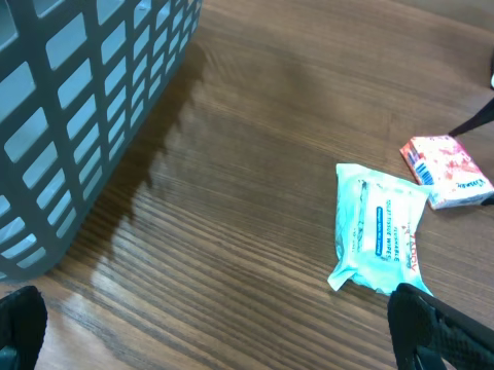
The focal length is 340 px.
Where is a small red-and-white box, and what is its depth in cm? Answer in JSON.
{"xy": [443, 165], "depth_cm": 31.9}
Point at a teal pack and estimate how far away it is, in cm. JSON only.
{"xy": [381, 200], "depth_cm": 27.8}
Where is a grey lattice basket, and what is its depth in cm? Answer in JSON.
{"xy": [29, 78], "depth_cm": 12.6}
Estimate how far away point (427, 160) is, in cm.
32.5
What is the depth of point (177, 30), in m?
0.287
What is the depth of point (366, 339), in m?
0.250
